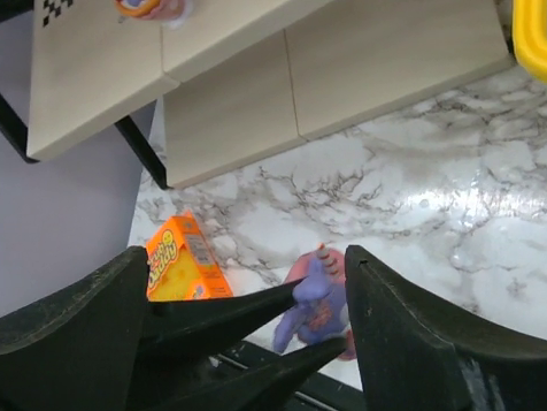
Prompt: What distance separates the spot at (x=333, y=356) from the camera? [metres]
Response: Approx. 0.217 metres

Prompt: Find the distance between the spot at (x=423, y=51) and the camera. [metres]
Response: Approx. 0.457 metres

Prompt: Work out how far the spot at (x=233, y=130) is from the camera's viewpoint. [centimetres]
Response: Approx. 59.8 centimetres

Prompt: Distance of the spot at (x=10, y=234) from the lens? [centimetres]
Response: Approx. 62.7 centimetres

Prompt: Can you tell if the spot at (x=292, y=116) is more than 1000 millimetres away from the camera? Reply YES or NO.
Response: NO

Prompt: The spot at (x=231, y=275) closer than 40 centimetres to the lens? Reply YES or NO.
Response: NO

